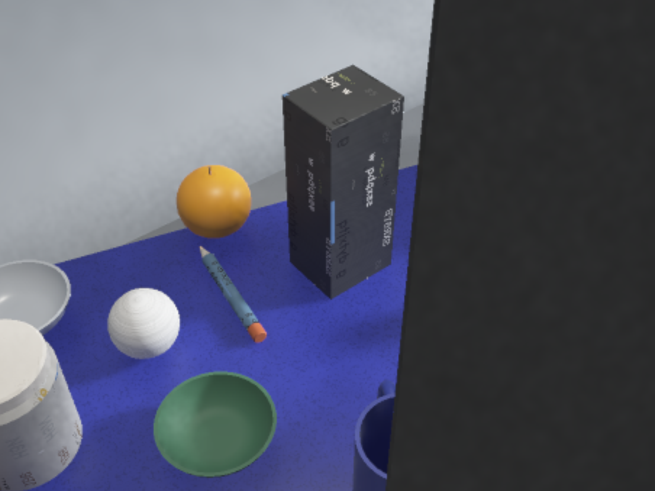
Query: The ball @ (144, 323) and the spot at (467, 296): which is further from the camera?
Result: ball @ (144, 323)
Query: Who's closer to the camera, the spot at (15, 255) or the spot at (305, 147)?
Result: spot at (305, 147)
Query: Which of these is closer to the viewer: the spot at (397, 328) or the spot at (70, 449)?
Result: spot at (70, 449)
